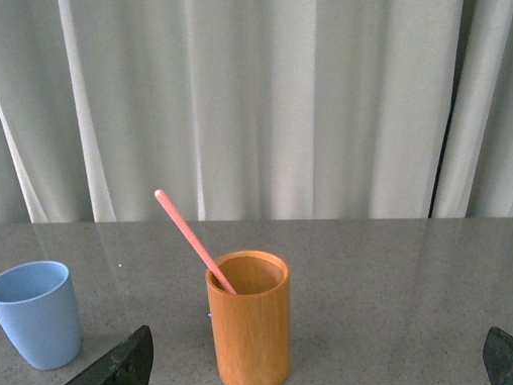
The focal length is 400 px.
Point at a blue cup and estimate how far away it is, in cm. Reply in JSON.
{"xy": [42, 341], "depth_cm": 41.2}
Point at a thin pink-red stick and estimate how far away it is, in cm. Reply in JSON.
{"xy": [160, 194], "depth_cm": 31.3}
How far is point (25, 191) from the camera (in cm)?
72.3
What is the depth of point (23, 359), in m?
0.458
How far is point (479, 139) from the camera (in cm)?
70.6
